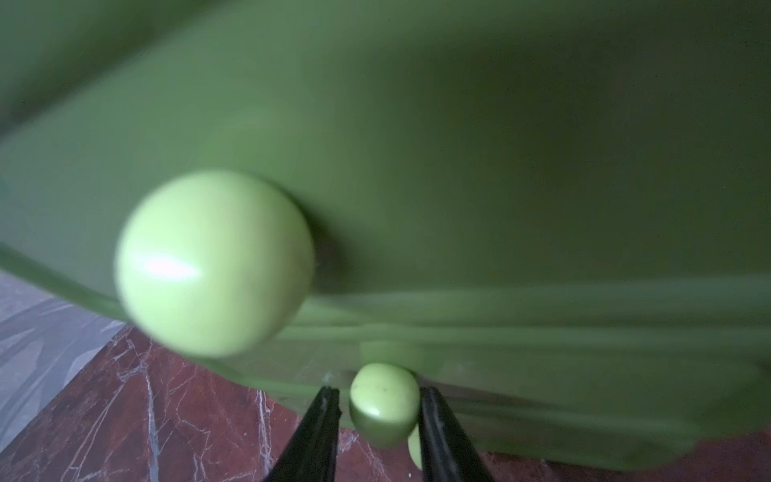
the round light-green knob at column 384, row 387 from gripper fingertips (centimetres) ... 1.6
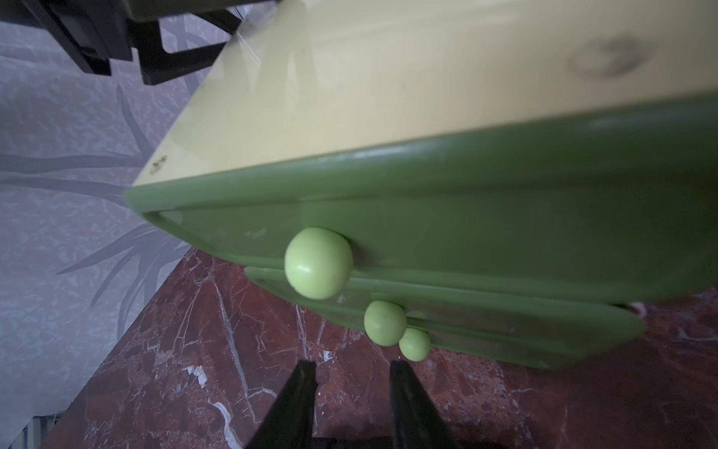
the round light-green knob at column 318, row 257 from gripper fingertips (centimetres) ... 4.6
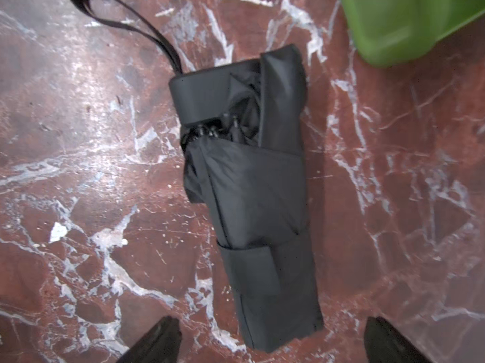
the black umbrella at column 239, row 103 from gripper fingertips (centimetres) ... 9.7
